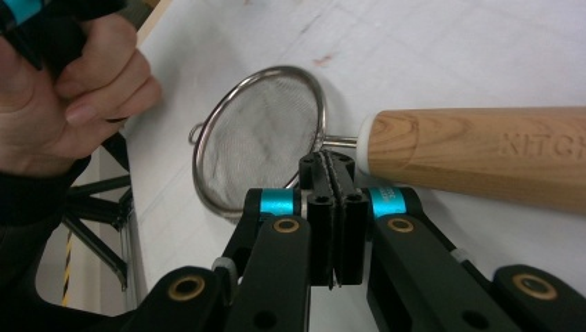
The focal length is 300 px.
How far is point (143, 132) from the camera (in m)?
0.226
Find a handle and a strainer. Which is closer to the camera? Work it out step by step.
Handle: at (483, 157), depth ≈ 7.2 cm
Strainer: at (263, 139), depth ≈ 13.7 cm
Compare the depths: 7.2 < 13.7
Closer to the camera: handle
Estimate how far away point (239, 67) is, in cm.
17.8
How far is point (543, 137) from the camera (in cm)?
6.6
